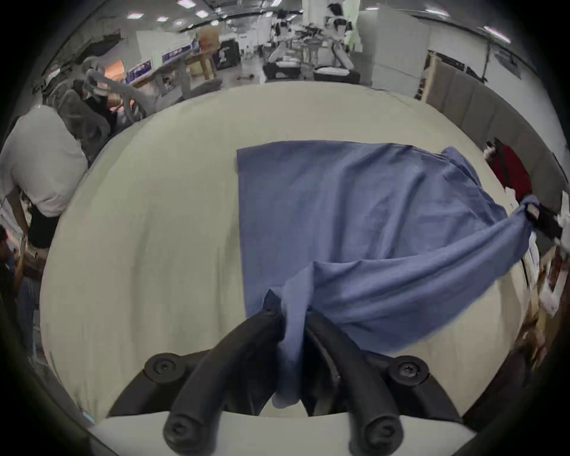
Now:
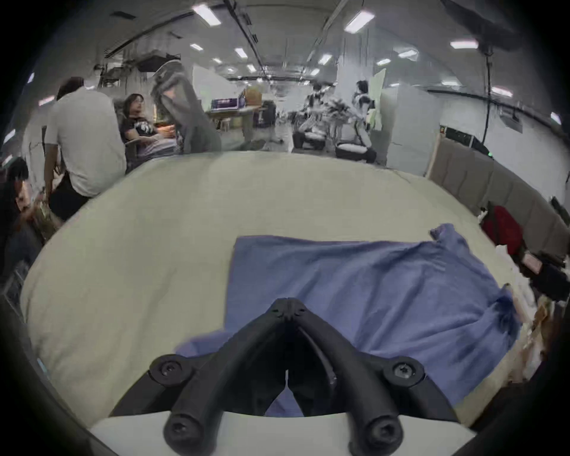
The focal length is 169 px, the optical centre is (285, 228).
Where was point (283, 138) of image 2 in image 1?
[253, 72]
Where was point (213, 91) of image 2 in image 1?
[162, 48]
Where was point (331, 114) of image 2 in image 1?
[302, 40]
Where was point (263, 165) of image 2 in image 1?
[229, 104]
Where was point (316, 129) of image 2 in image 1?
[288, 57]
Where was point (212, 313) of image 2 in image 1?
[197, 329]
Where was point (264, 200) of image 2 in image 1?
[233, 146]
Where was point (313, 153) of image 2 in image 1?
[289, 80]
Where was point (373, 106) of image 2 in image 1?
[350, 28]
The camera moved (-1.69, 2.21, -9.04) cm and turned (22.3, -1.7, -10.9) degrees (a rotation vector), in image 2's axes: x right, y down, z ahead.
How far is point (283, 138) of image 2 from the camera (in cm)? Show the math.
Same point in image 1: (253, 72)
Lens distortion: too large to triangulate
Estimated depth ≈ 403.2 cm
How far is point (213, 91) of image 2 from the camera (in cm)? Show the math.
Same point in image 1: (162, 48)
Lens distortion: too large to triangulate
Estimated depth ≈ 494.4 cm
